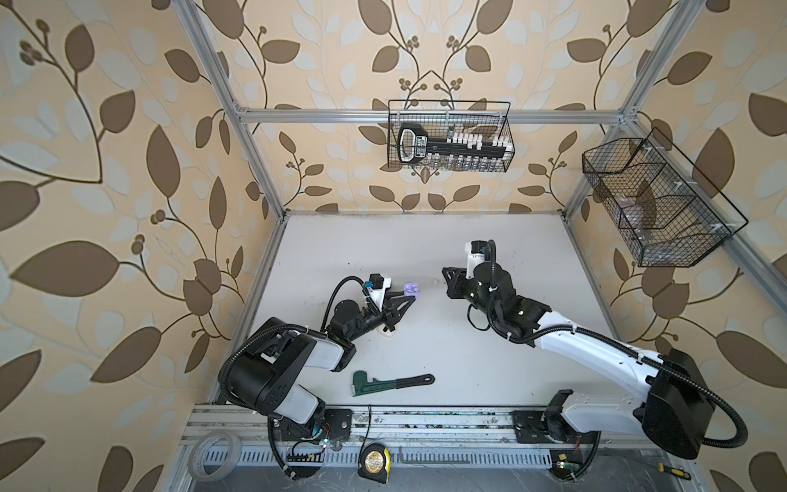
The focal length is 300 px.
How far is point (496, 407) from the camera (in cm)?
78.1
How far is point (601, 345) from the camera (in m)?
0.484
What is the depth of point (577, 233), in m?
1.214
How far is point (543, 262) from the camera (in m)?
1.071
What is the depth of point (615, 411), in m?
0.524
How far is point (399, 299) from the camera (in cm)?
77.7
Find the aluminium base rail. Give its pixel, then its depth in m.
(405, 438), 0.739 m
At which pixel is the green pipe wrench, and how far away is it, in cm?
(360, 386), 80.0 cm
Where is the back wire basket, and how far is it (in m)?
(446, 136), 0.826 m
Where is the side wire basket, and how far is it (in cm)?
(643, 192), 82.7 cm
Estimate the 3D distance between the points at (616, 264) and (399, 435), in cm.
86.0
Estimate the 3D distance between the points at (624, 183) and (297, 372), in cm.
99.4
